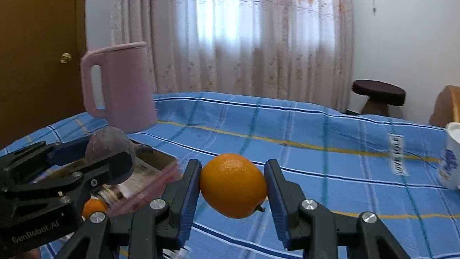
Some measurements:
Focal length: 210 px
### how wide would u say the orange is
Use centimetres. Number only.
3.3

### closest to cam between the orange and the blue checked table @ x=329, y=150?
orange

### Estimate the true distance between the blue checked table and the orange @ x=232, y=184. Use centimetres. Number only.
31.7

